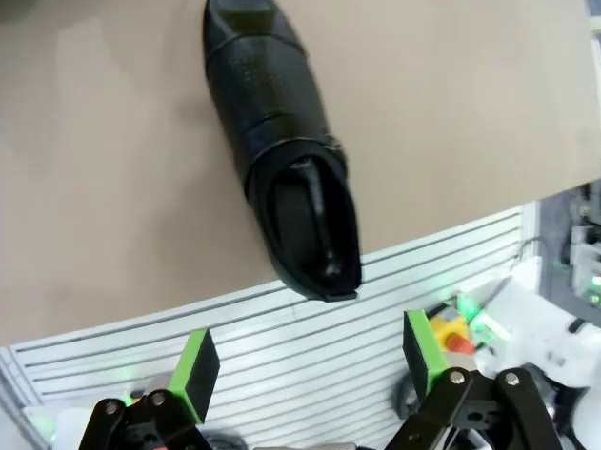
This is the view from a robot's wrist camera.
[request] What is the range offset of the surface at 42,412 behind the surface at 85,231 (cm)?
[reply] 14.5 cm
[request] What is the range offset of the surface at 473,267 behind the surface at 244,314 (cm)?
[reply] 10.0 cm
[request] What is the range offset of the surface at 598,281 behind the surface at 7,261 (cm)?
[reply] 157.7 cm
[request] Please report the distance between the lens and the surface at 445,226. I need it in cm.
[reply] 37.1 cm
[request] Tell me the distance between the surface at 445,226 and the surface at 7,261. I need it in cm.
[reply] 46.8 cm
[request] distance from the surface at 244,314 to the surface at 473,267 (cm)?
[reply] 41.5 cm
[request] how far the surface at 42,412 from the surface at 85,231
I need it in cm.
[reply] 43.3 cm
